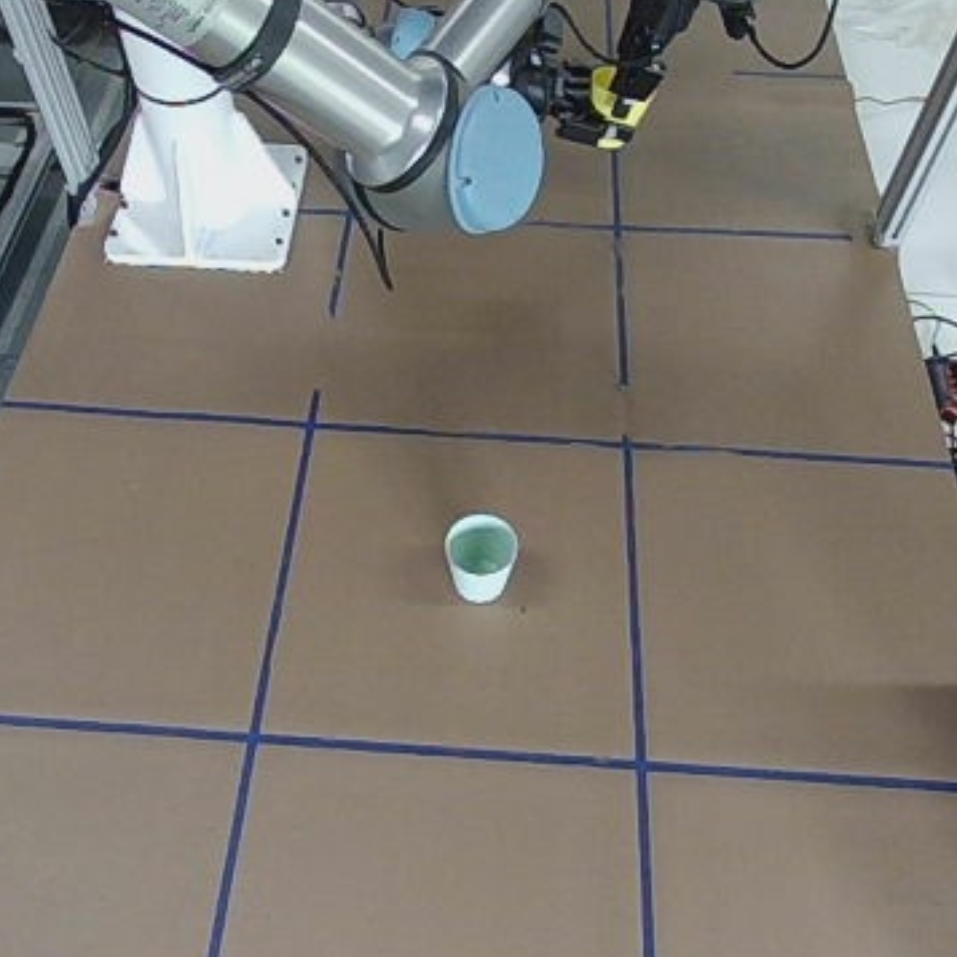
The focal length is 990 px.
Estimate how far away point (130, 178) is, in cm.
145.1
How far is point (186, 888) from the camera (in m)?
0.939
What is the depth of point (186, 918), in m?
0.927
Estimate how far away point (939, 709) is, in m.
1.041
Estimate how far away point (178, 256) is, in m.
1.411
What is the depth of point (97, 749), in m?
1.014
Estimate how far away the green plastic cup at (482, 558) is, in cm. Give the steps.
True size ≈ 10.2 cm
Endpoints: (482, 513), (482, 604)
Size in pixels = 604 - 513 = 91 px
Depth = focal length · true size / size in pixels = 990 · 10.2 / 91 = 111.0 cm
